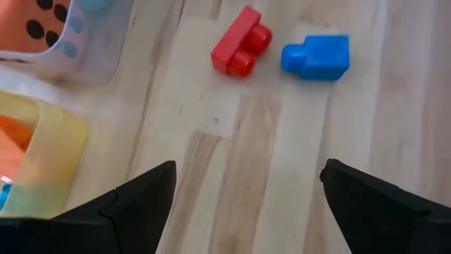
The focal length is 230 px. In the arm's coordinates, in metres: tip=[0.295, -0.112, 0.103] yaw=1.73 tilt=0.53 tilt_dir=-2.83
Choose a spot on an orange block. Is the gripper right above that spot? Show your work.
Orange block: at (11, 152)
Going straight down, the gripper lands at: (249, 168)
Offset right in the image ≈ -0.232 m
Offset up in the image ≈ 0.016 m
Image right, in the arm's axes = (cos(yaw), sin(yaw)) = (cos(1.73), sin(1.73)) = (-0.159, 0.987)
Image up, in the arm's axes = (-sin(yaw), cos(yaw)) = (-0.987, -0.159)
Move = offset right · image right + offset up · image up = -0.232 · (-0.159, 0.987) + 0.016 · (-0.987, -0.159) = (0.021, -0.232) m
Target = tip + move = (0.295, -0.112) + (0.021, -0.232) = (0.316, -0.344) m
Length of the move = √(0.021² + (-0.232)²) = 0.233 m
Lined up (within 0.02 m)? 0.233 ≥ 0.02, so no
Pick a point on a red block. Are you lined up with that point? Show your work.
Red block: at (244, 41)
Going straight down, the gripper lands at: (249, 168)
Offset right in the image ≈ -0.003 m
Offset up in the image ≈ 0.123 m
Image right, in the arm's axes = (cos(yaw), sin(yaw)) = (cos(1.73), sin(1.73)) = (-0.159, 0.987)
Image up, in the arm's axes = (-sin(yaw), cos(yaw)) = (-0.987, -0.159)
Move = offset right · image right + offset up · image up = -0.003 · (-0.159, 0.987) + 0.123 · (-0.987, -0.159) = (-0.121, -0.023) m
Target = tip + move = (0.295, -0.112) + (-0.121, -0.023) = (0.174, -0.135) m
Length of the move = √((-0.121)² + (-0.023)²) = 0.123 m
Lined up (within 0.02 m)? 0.123 ≥ 0.02, so no
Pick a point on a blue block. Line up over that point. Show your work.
Blue block: at (315, 59)
Going straight down, the gripper lands at: (249, 168)
Offset right in the image ≈ 0.061 m
Offset up in the image ≈ 0.098 m
Image right, in the arm's axes = (cos(yaw), sin(yaw)) = (cos(1.73), sin(1.73)) = (-0.159, 0.987)
Image up, in the arm's axes = (-sin(yaw), cos(yaw)) = (-0.987, -0.159)
Move = offset right · image right + offset up · image up = 0.061 · (-0.159, 0.987) + 0.098 · (-0.987, -0.159) = (-0.106, 0.045) m
Target = tip + move = (0.295, -0.112) + (-0.106, 0.045) = (0.189, -0.067) m
Length of the move = √((-0.106)² + 0.045²) = 0.115 m
Lined up before moving (within 0.02 m)? 0.115 ≥ 0.02, so no
